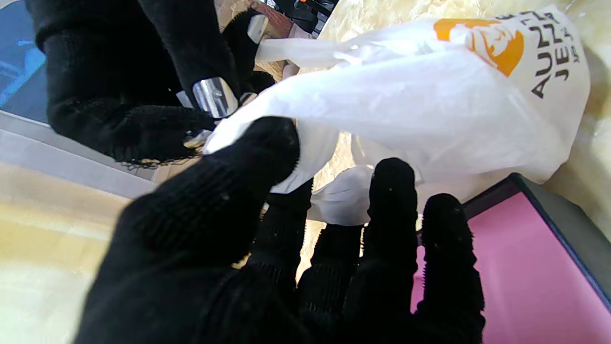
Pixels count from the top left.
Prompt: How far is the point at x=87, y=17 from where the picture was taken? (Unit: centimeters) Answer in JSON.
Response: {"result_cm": 10.3}

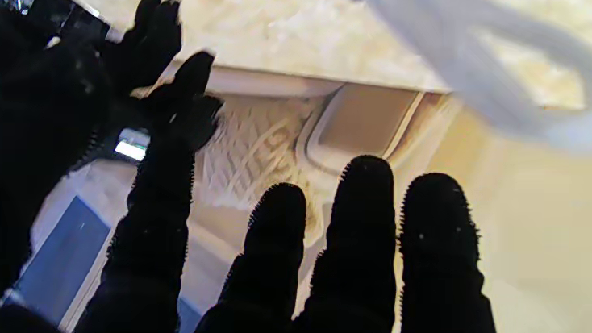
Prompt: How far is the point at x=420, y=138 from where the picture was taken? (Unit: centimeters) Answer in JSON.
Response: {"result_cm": 46.9}

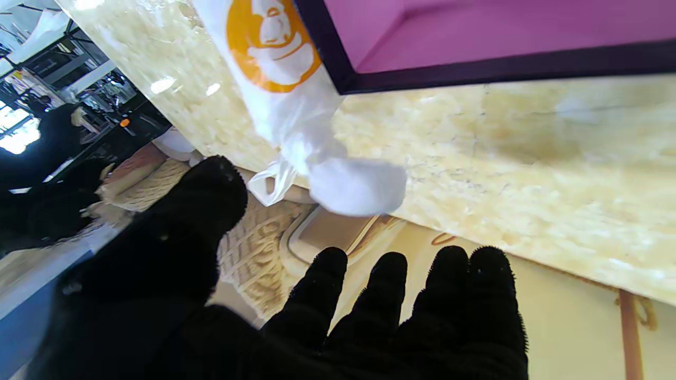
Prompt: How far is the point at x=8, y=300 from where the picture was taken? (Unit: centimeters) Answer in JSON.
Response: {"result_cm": 54.3}

